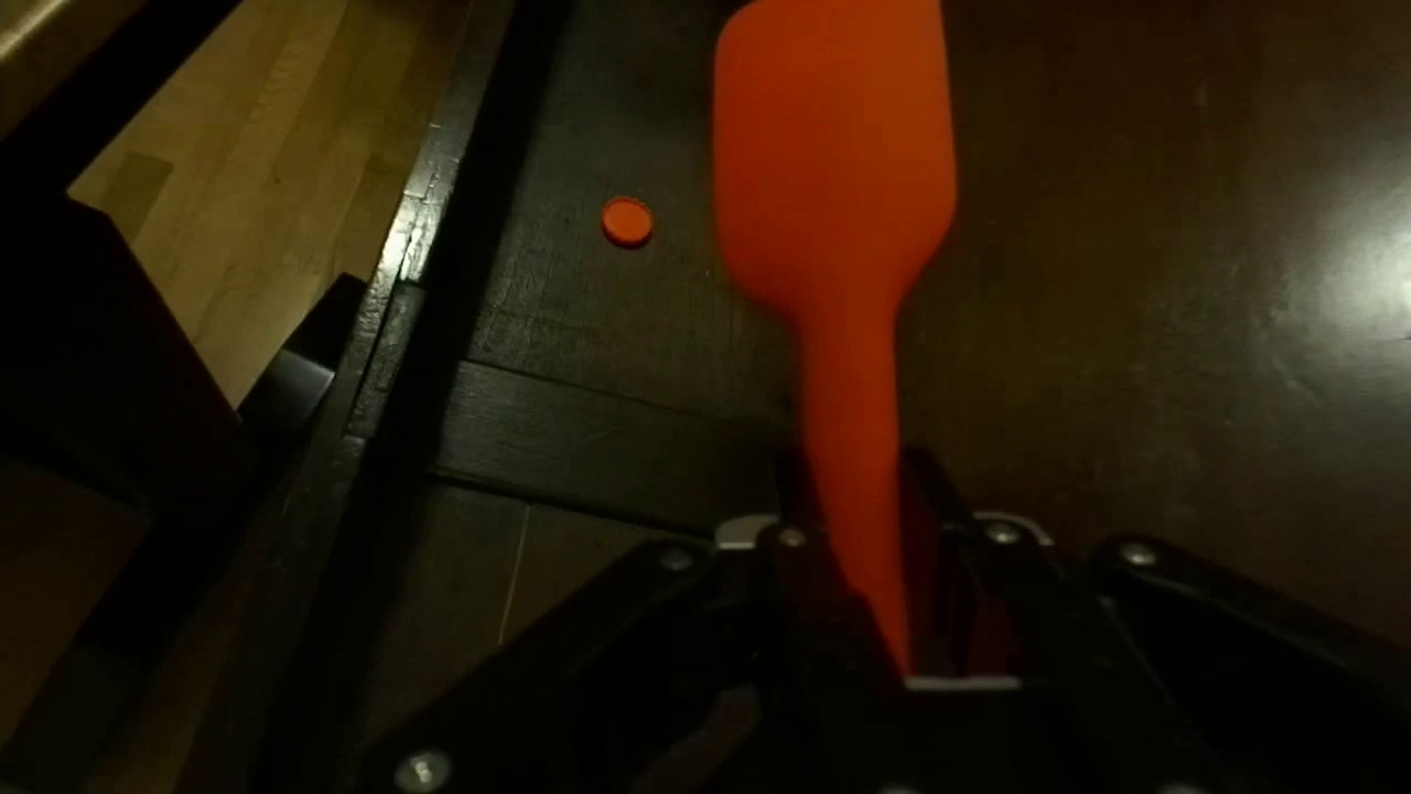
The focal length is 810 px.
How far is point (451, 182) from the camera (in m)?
0.393
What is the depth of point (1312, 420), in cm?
26.5
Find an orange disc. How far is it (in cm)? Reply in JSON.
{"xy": [626, 223], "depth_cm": 50.5}
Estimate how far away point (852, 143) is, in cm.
17.6
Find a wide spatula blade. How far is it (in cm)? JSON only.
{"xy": [833, 143], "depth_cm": 17.7}
